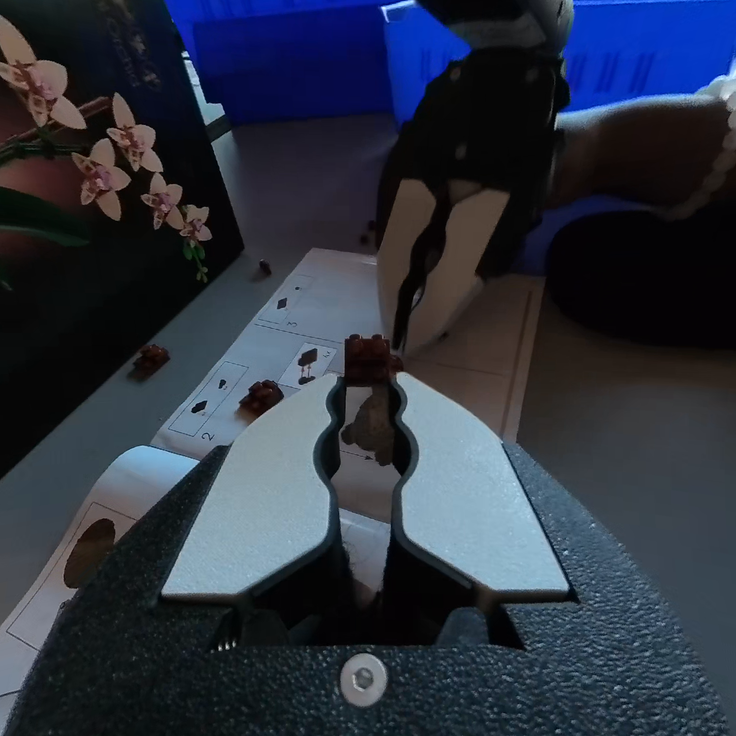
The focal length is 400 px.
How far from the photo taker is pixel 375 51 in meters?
0.500

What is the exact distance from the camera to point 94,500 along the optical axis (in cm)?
17.3

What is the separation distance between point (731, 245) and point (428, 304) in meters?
0.202

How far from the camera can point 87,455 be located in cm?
20.2

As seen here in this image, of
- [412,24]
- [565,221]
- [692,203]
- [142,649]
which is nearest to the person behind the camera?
[142,649]

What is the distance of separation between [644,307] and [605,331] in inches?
0.86

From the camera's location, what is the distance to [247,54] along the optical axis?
505 mm

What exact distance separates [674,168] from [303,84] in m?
0.450

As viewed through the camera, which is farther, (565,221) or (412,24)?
(412,24)

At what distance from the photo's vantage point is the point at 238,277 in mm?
308

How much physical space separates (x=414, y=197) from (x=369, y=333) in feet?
0.261

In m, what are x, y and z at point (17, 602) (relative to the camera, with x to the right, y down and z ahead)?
(-0.144, 0.097, 0.152)

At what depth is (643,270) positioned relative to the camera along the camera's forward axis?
0.248 metres

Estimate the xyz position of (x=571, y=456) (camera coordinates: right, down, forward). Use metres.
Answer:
(0.095, 0.043, 0.183)

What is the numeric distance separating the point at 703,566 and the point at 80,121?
0.333m

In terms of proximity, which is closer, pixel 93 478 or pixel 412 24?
pixel 93 478

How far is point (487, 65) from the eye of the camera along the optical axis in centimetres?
21.3

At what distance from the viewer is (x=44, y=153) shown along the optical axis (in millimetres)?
189

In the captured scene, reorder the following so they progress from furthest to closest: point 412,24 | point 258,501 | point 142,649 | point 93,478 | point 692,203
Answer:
point 412,24 > point 692,203 > point 93,478 > point 258,501 > point 142,649

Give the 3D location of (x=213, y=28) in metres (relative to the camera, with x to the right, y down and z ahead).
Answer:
(-0.176, -0.380, 0.489)

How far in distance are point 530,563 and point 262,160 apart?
507mm

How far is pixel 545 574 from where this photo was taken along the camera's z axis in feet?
0.206
